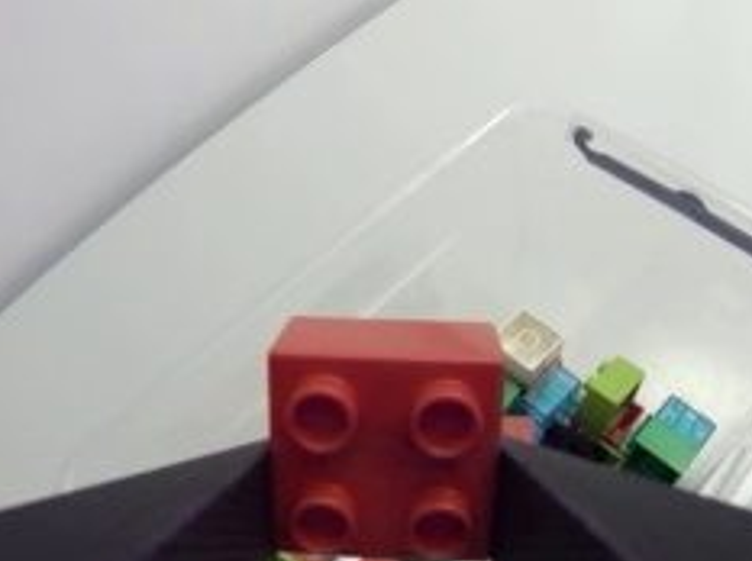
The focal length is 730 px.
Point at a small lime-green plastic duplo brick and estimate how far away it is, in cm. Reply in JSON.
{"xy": [614, 385], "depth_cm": 36.9}
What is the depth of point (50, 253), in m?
0.562
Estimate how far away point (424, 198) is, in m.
0.316
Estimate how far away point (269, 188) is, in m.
0.579
